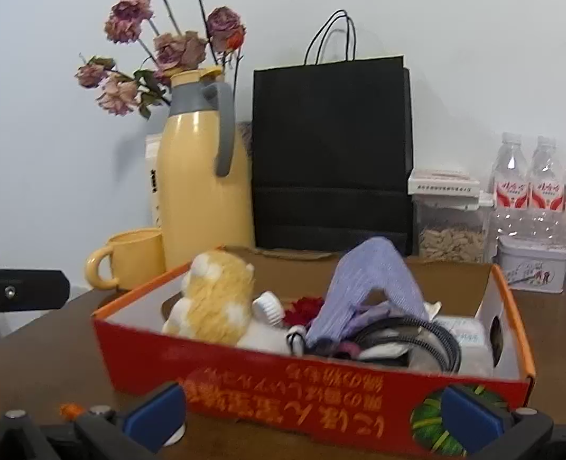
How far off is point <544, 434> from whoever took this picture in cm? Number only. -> 6.3
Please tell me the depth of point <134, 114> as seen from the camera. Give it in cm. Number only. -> 87.0
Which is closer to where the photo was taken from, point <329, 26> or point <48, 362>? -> point <48, 362>
